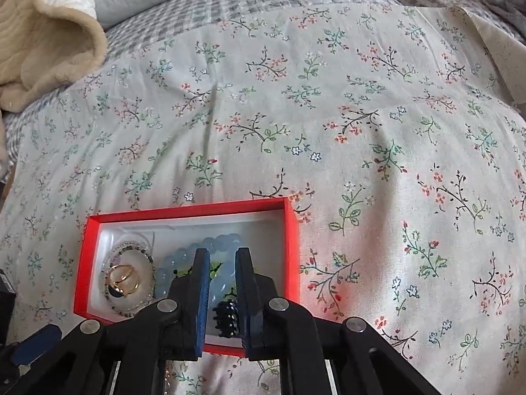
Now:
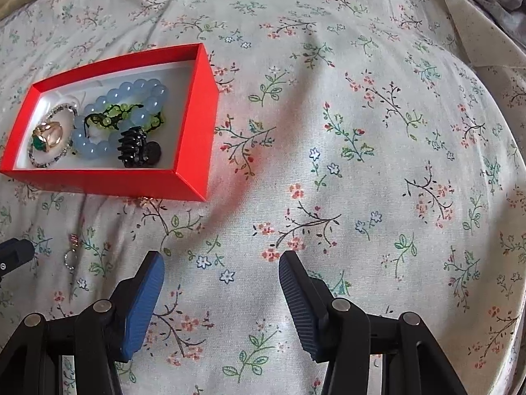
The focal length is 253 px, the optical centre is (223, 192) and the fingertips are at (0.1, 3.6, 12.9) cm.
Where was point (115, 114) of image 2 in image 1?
[202, 272]
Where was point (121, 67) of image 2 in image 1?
[194, 213]
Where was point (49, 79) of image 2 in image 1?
[108, 215]
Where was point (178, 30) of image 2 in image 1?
[237, 139]
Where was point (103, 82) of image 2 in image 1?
[175, 227]
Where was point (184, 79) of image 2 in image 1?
[272, 234]
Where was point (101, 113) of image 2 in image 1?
[185, 271]
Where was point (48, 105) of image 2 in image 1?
[112, 237]
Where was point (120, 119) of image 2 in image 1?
[208, 279]
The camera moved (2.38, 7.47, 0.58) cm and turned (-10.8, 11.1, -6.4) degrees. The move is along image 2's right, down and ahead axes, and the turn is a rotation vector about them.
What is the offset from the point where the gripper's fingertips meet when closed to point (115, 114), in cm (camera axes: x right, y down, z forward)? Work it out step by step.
Match in image 1: (202, 272)
Lens distortion: too large to triangulate
Estimated depth: about 16.1 cm
Right of the camera: about -7.6 cm
Down from the camera: about -5.5 cm
From the fingertips = (right, down, depth) - fingertips = (-7.6, -5.5, 16.1) - (0.1, 3.6, 12.9) = (-7.7, -9.1, 3.2) cm
Between the fingers? no
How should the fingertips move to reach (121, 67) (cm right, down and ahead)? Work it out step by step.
Match in image 1: (194, 213)
Lens distortion: too large to triangulate
Estimated depth: about 16.7 cm
Right of the camera: about -7.9 cm
Down from the camera: about -9.7 cm
From the fingertips = (right, down, depth) - fingertips = (-7.9, -9.7, 16.7) - (0.1, 3.6, 12.9) = (-8.0, -13.3, 3.8) cm
Between the fingers? no
